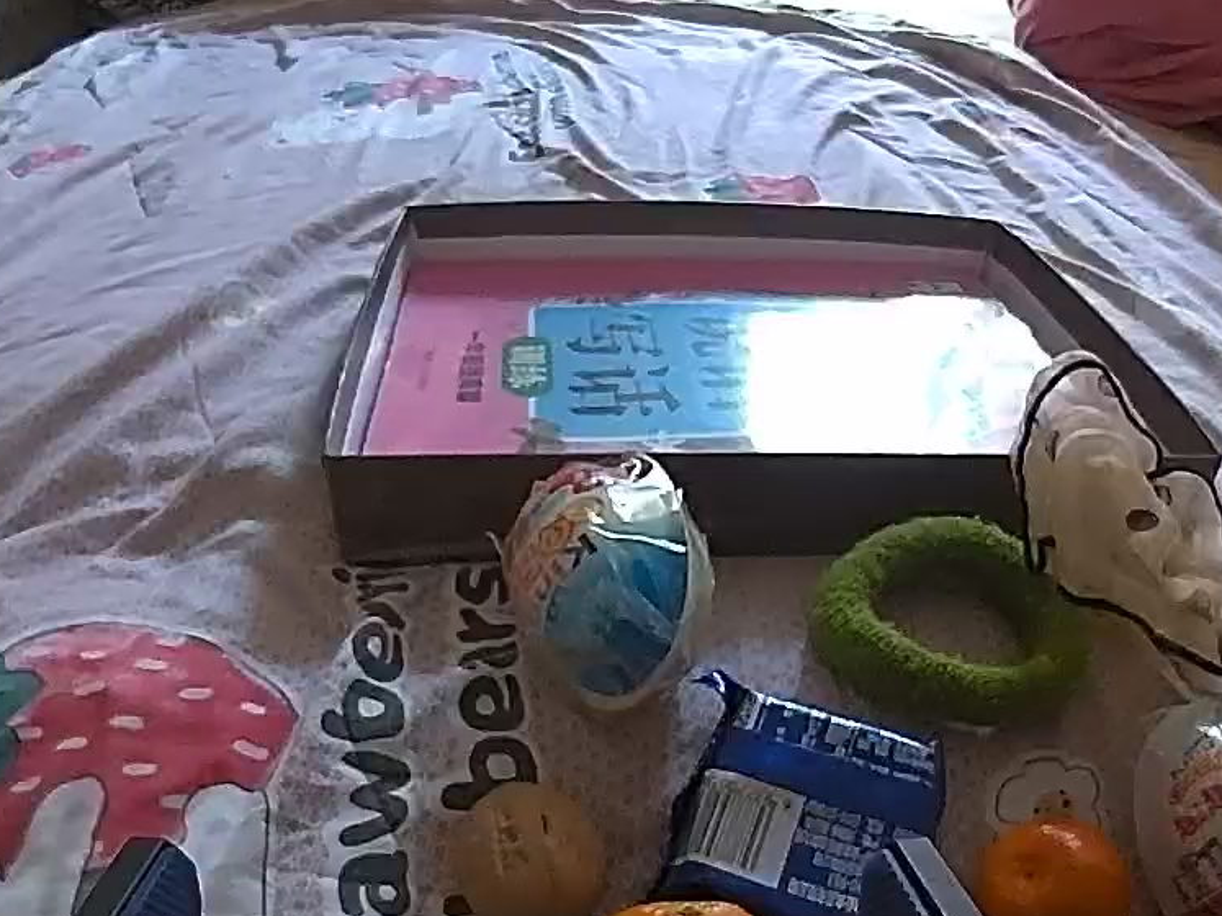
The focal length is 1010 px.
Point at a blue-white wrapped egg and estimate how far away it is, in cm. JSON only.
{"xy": [612, 583], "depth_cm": 22.6}
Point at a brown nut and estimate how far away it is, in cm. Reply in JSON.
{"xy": [530, 853], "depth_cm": 20.6}
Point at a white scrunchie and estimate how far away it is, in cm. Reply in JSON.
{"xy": [1144, 509], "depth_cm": 22.0}
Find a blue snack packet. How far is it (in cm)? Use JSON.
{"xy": [800, 803], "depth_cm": 21.0}
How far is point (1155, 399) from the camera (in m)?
0.333
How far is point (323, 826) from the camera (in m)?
0.230
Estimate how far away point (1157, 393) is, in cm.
33.1
